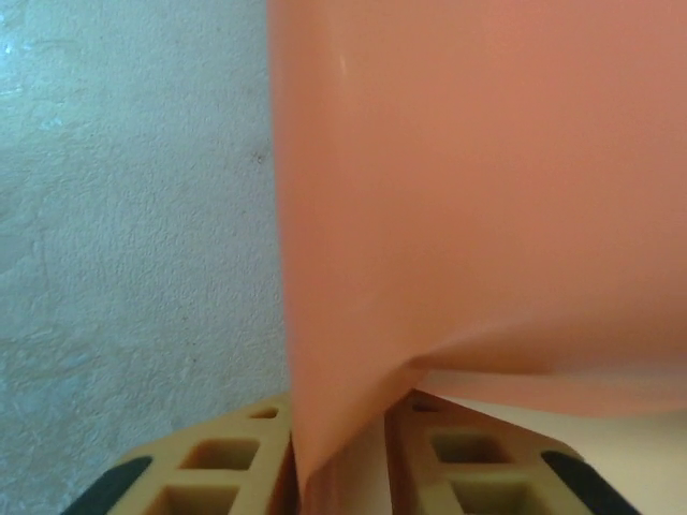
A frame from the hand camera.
[request] Could you estimate how far the spot at [600, 416] is from the camera (millimeters)?
[reply] Approx. 104 millimeters
[request] Could you estimate how far the paper @ [472, 214] is from the camera (millimeters)?
[reply] Approx. 109 millimeters
[request] Could you estimate how far the spot at [394, 211] is from the camera (millimeters)?
[reply] Approx. 109 millimeters
[request] Could you estimate how far the spot at [50, 262] is from the camera (millimeters)?
[reply] Approx. 107 millimeters
[request] Could you estimate how far the spot at [132, 249] is from the camera (millimeters)?
[reply] Approx. 110 millimeters
[request] Could you estimate how far the spot at [389, 218] is from the camera (millimeters)?
[reply] Approx. 109 millimeters
[request] Say how far the spot at [50, 262] is from the paper @ [472, 214]. Give it in millimeters.
[reply] Approx. 110 millimeters
